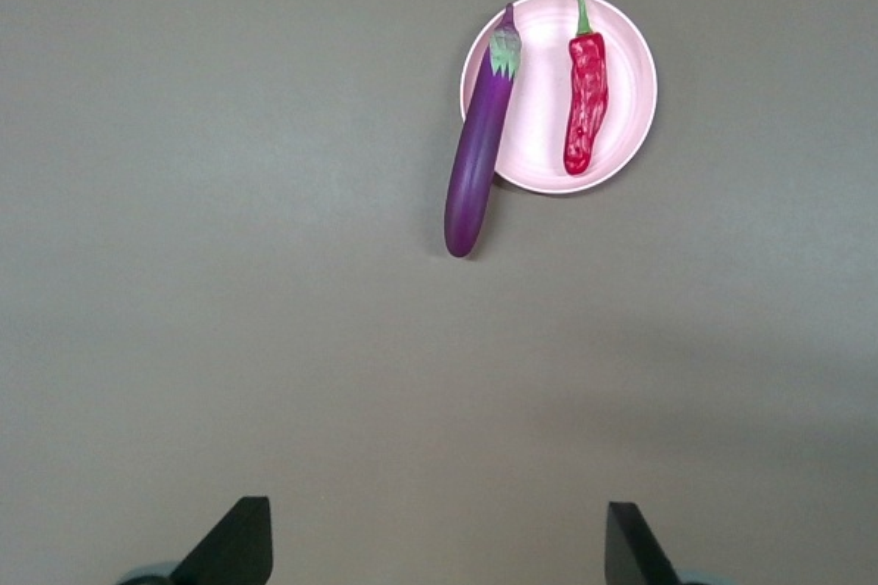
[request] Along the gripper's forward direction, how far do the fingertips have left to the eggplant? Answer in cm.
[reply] 40.2 centimeters.
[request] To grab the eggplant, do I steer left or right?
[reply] Right.
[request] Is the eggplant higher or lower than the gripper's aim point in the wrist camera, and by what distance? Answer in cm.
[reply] Up 18.3 centimeters.
